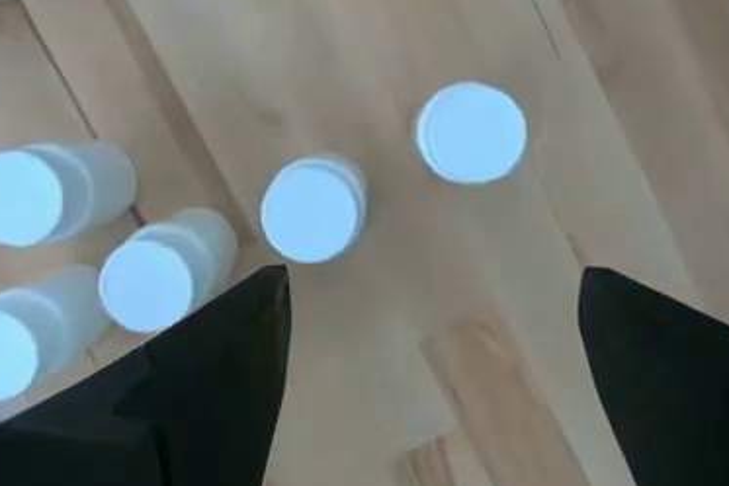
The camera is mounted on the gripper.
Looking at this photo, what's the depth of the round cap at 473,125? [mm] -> 229 mm.
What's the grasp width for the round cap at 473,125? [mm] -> 39 mm.
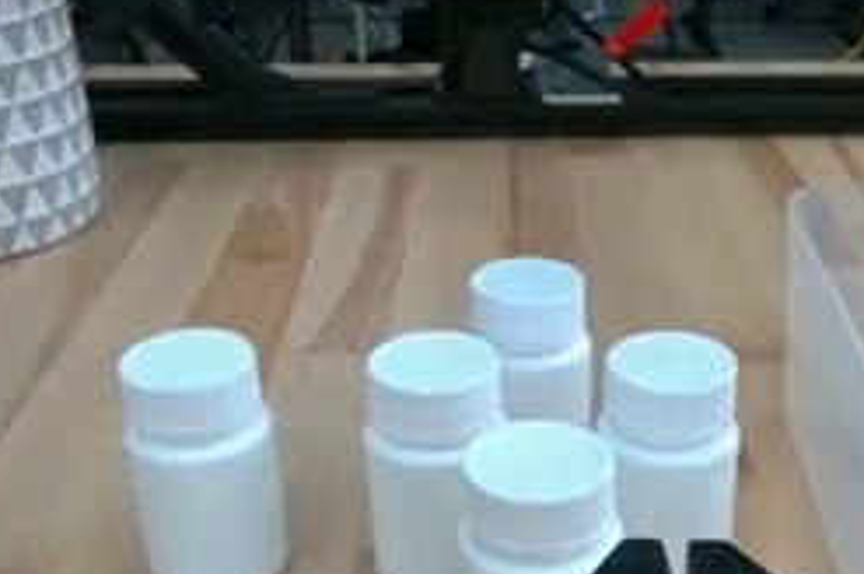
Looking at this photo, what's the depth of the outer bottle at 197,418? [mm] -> 299 mm.
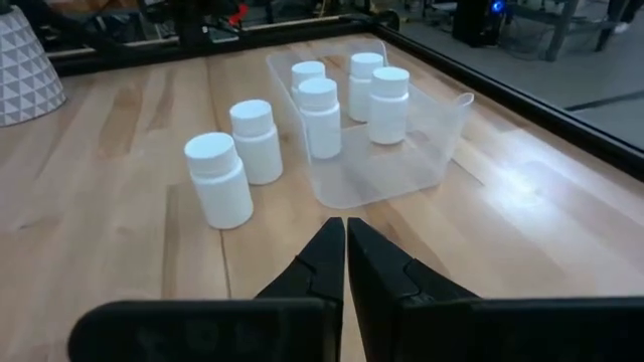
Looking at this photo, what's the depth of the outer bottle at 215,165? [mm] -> 234 mm.
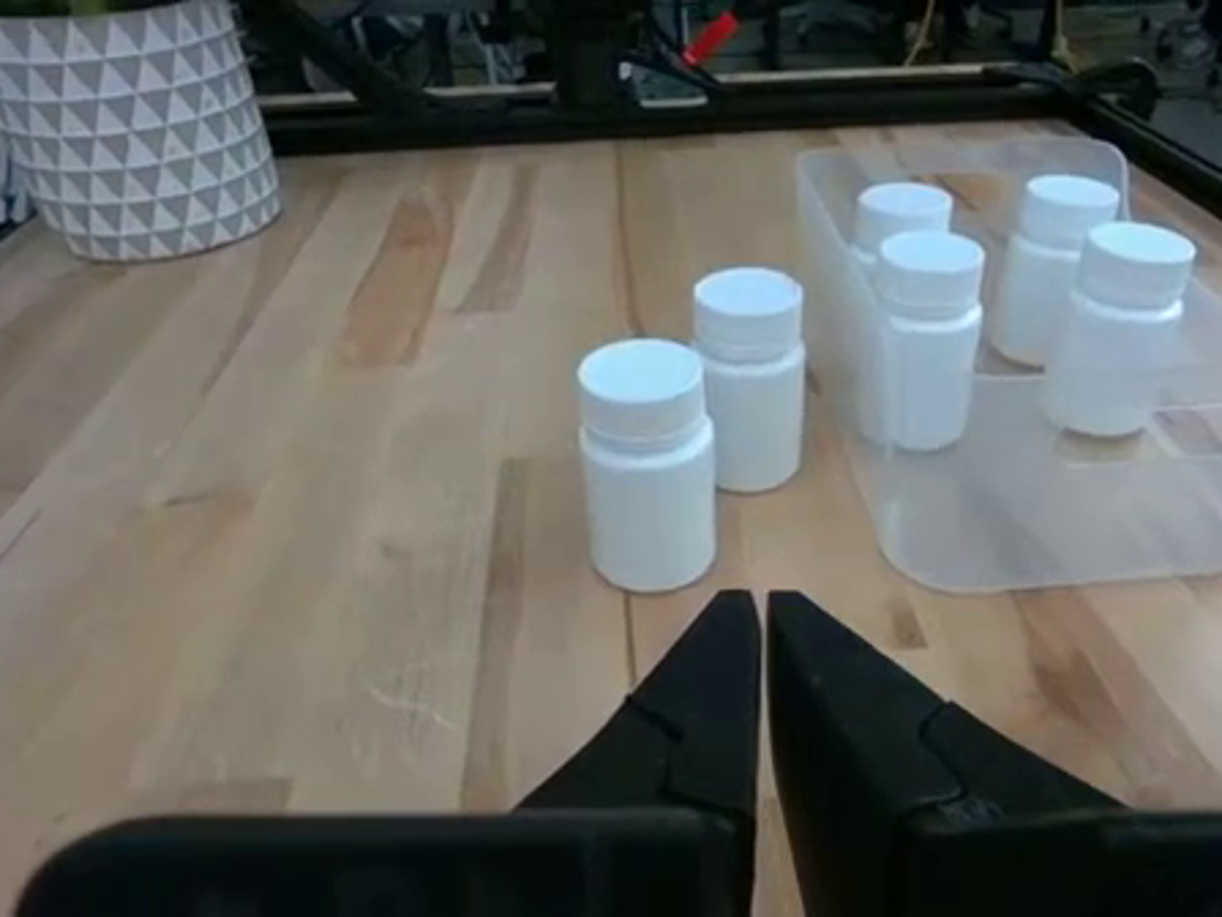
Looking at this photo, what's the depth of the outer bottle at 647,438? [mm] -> 248 mm.
